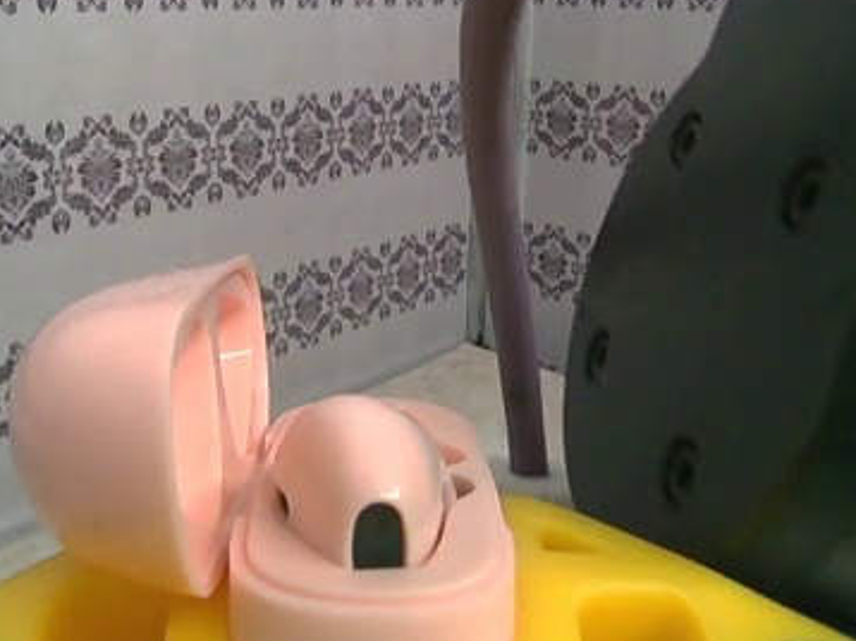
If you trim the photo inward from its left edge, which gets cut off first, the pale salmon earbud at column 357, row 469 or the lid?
the lid

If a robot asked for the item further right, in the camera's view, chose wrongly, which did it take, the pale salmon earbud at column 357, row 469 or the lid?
the lid

